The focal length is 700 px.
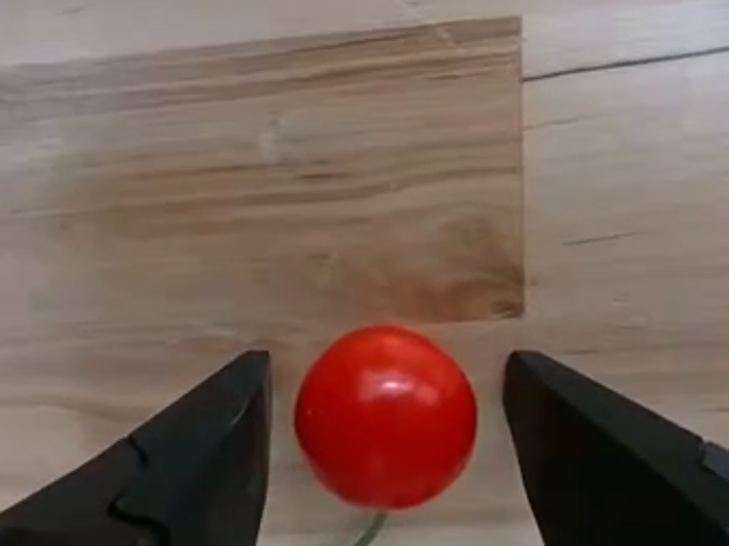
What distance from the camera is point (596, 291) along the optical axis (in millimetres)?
106

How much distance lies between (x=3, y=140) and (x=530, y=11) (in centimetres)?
7.8

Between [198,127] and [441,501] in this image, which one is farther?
[441,501]

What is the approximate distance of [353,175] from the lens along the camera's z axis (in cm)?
10.0

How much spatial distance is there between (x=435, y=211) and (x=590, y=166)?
23 mm

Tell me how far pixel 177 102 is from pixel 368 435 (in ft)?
0.18

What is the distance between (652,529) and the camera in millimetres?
70

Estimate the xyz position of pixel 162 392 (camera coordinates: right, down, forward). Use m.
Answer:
(-0.033, 0.020, 0.114)

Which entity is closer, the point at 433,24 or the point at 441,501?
the point at 433,24

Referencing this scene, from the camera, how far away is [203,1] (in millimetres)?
94

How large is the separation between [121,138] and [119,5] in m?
0.02

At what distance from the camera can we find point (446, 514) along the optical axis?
0.398ft

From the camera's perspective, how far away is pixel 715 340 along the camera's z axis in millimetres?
109

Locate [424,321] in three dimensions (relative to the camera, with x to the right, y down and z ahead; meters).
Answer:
(0.009, 0.007, 0.107)

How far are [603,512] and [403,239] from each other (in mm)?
45

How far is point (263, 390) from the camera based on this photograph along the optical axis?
3.62 inches

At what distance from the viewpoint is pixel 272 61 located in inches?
3.75

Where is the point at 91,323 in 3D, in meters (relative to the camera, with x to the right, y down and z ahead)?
(-0.044, 0.008, 0.110)

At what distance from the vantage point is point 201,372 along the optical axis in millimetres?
112

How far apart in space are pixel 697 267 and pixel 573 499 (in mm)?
42
